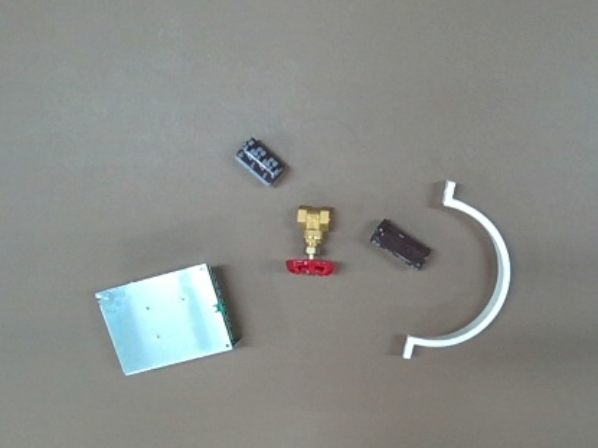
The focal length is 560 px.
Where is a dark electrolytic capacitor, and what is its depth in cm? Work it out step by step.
Location: (252, 156)
Opposite edges: (242, 146), (278, 177)
Size in pixels = sqrt((278 - 242)^2 + (177 - 146)^2) = 48 px
Real size ≈ 4.9 cm
Depth = focal length * real size / size in pixels = 560 * 4.9 / 48 = 57.2 cm
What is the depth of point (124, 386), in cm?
66.6
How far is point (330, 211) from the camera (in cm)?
61.5
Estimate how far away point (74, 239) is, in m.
0.63
